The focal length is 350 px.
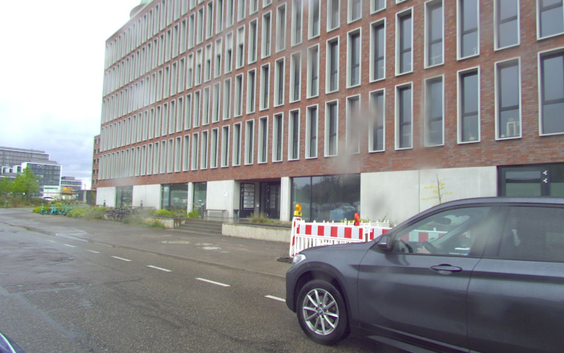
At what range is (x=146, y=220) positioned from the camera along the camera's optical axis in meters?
22.4

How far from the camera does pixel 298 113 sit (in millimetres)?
19900

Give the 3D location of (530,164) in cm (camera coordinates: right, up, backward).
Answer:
(893, 44, -1227)

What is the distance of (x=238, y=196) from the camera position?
2423 cm

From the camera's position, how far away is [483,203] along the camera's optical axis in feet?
9.38

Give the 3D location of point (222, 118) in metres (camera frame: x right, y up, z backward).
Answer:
(-4.34, 4.12, -25.45)

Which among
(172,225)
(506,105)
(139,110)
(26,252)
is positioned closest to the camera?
(26,252)

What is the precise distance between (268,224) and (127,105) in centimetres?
2939

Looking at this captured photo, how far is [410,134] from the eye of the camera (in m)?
16.3

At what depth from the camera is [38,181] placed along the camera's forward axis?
184ft

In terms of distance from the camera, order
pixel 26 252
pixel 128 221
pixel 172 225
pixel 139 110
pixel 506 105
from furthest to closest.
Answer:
pixel 139 110 → pixel 128 221 → pixel 172 225 → pixel 506 105 → pixel 26 252

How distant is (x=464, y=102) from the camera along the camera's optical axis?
1407 cm

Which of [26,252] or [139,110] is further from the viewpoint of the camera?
[139,110]

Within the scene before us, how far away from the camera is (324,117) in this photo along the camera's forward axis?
61.8ft

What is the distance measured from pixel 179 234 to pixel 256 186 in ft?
30.7

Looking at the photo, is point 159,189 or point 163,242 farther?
point 159,189

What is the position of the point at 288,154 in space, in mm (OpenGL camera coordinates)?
(404, 1244, -20355)

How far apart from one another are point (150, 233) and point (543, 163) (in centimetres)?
1683

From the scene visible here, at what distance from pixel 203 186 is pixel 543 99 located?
76.6 ft

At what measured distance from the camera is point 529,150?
12142 millimetres

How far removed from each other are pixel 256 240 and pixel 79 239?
721cm

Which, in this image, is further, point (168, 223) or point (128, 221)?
point (128, 221)

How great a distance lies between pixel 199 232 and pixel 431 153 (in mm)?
11765
